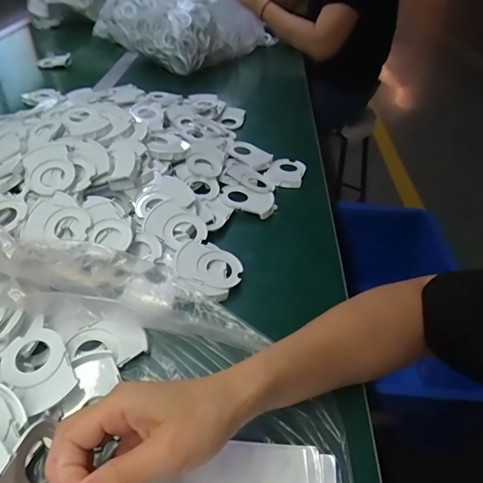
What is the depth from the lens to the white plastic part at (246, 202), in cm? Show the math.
Opposite edges: (221, 189), (273, 208)
Real span across the view ≈ 7.8 cm
Apparent span = √((273 − 221)² + (208 − 189)²) = 55 px
Focal length ≈ 390 px
Distance = focal length × real span / apparent span = 390 × 7.8 / 55 = 55.3 cm
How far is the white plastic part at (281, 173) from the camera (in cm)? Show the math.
Opposite edges: (263, 173), (304, 173)
Real span across the view ≈ 6.5 cm
Apparent span = 304 − 263 = 41 px
Distance = focal length × real span / apparent span = 390 × 6.5 / 41 = 61.8 cm
